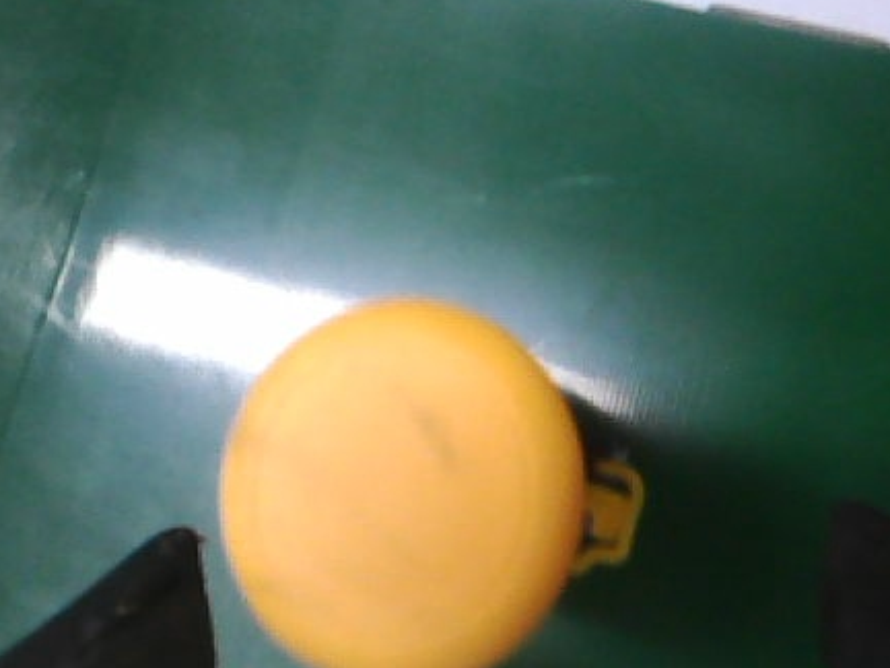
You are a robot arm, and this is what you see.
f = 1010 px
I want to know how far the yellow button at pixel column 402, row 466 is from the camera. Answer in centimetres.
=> 10.7 cm
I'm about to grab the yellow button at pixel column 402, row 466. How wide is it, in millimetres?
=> 40 mm
